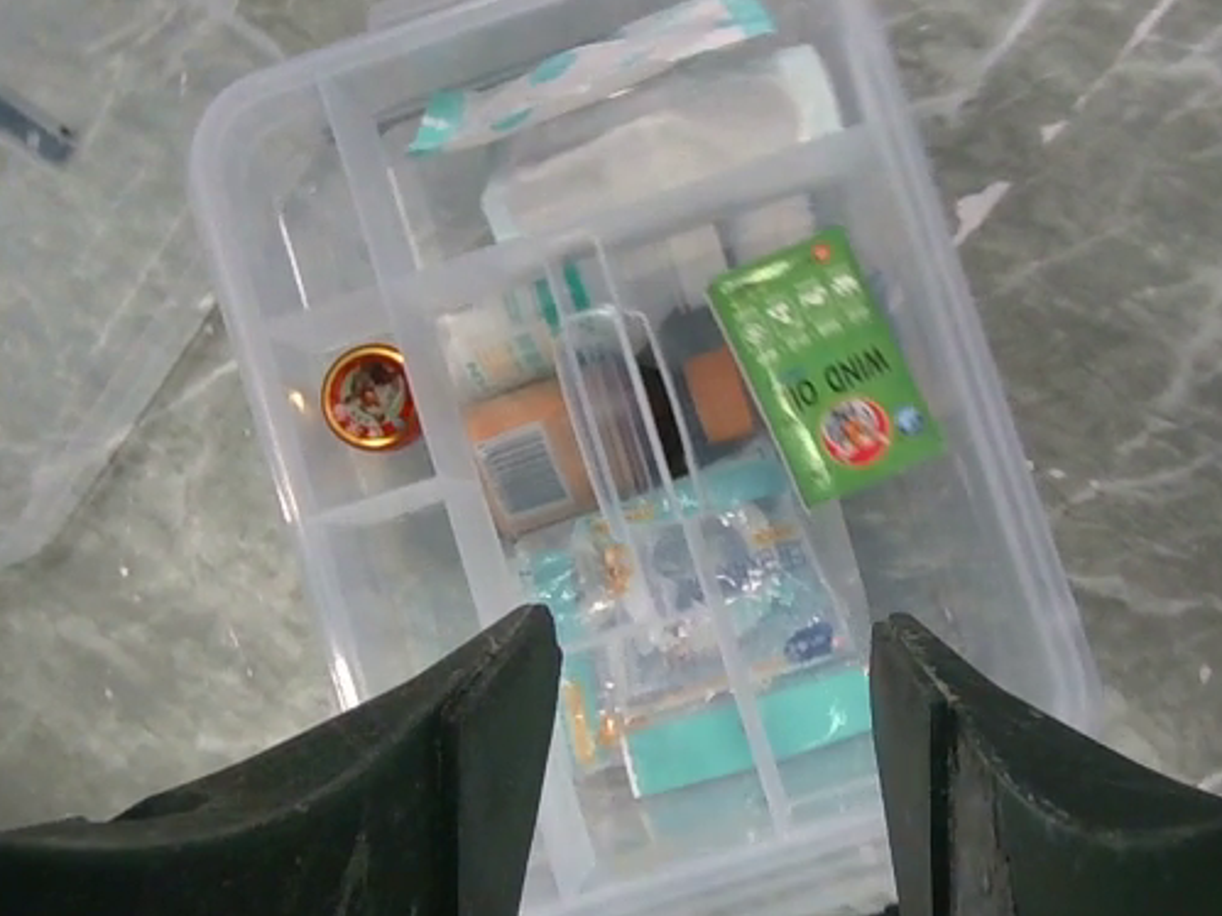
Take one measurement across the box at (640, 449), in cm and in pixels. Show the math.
True span ≈ 15.8 cm
Edge pixels: (305, 561), (981, 336)
Apparent span = √((981 - 305)² + (561 - 336)²) = 712 px
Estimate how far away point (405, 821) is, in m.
0.08
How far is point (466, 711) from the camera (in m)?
0.10
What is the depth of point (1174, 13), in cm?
33.4
